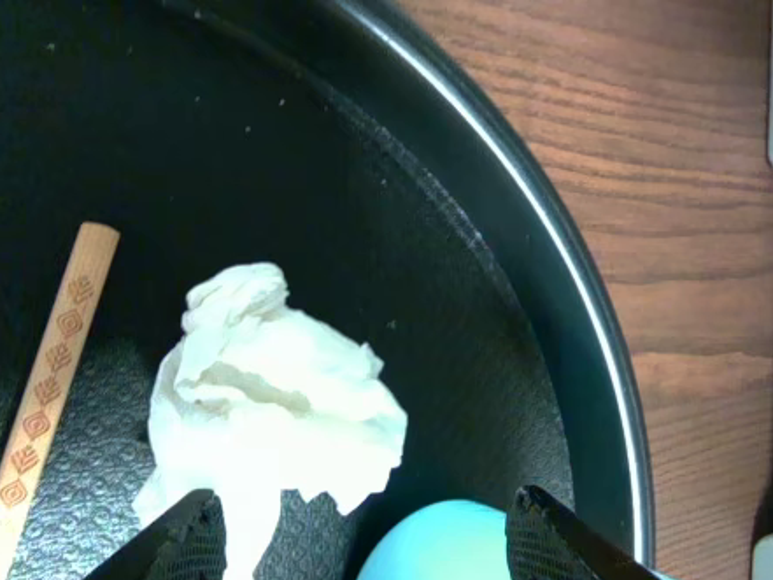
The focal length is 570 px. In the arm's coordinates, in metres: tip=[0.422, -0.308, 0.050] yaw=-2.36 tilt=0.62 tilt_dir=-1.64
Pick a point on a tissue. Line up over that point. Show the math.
Tissue: at (276, 414)
Going straight down, the gripper lands at: (310, 478)
Gap right in the image ≈ -0.006 m
Gap up in the image ≈ 0.013 m
Image right, in the arm's axes = (cos(yaw), sin(yaw)) = (cos(-2.36), sin(-2.36)) = (-0.710, -0.704)
Image up, in the arm's axes = (-sin(yaw), cos(yaw)) = (0.704, -0.710)
Move = gap right × image right + gap up × image up = -0.006 × (-0.710, -0.704) + 0.013 × (0.704, -0.710) = (0.013, -0.005) m
Goal = tip + move = (0.422, -0.308) + (0.013, -0.005) = (0.435, -0.313) m
Length of the move = √(0.013² + (-0.005)²) = 0.014 m
Lined up to begin with (within 0.02 m)? 0.014 < 0.02, so yes
